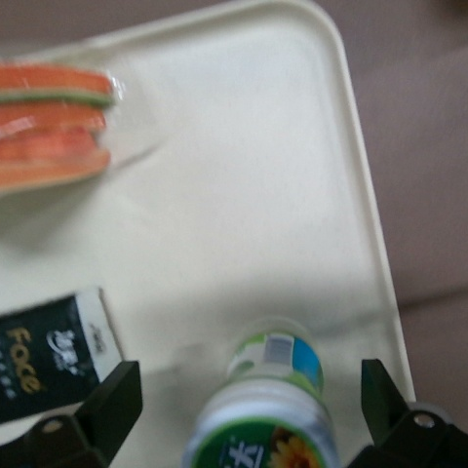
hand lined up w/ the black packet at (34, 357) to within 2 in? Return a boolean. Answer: False
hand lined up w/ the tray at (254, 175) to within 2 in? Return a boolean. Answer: False
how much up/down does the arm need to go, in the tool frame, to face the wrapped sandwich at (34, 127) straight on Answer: Up by 3.9 in.
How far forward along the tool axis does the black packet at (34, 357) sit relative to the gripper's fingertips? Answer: 0.9 in.
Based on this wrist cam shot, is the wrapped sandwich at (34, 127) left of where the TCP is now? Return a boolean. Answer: True
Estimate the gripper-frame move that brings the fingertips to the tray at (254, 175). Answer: Left by 0.1 in, up by 3.1 in, forward by 2.1 in.
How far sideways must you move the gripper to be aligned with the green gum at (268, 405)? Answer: Right by 0.3 in.
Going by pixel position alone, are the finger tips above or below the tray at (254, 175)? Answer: Below.
